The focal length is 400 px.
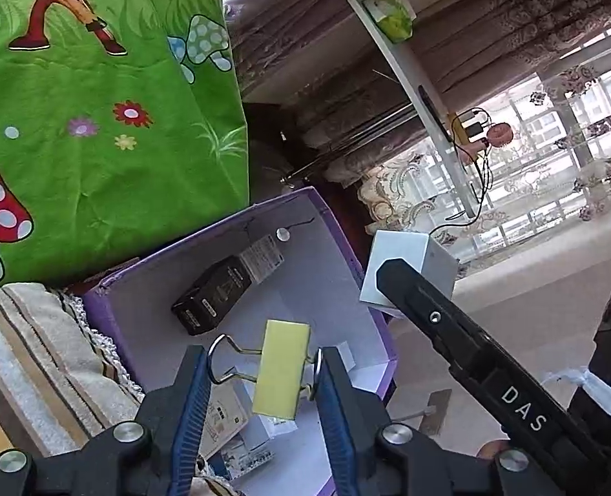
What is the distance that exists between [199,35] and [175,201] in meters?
0.187

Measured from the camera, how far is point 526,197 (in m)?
1.510

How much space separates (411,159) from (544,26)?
83.5 cm

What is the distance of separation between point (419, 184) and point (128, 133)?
5.115ft

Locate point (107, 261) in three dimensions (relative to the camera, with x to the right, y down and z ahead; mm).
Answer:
(-126, 8, 233)

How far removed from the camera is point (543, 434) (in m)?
0.112

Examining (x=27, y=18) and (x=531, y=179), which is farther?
(x=531, y=179)

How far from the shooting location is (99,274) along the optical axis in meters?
0.231

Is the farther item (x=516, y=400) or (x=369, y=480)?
(x=516, y=400)

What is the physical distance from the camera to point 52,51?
237 mm

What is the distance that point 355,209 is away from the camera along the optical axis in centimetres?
185.8

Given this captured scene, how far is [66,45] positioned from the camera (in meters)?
0.250

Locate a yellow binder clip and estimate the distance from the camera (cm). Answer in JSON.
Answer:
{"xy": [281, 369], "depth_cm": 12.2}

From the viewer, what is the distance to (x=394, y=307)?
18.7cm

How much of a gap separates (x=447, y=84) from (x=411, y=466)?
159.4 cm

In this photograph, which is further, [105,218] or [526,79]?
[526,79]

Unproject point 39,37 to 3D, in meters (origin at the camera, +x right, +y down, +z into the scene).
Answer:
(-0.204, -0.169, 0.229)

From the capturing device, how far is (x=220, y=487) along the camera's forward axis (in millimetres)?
162
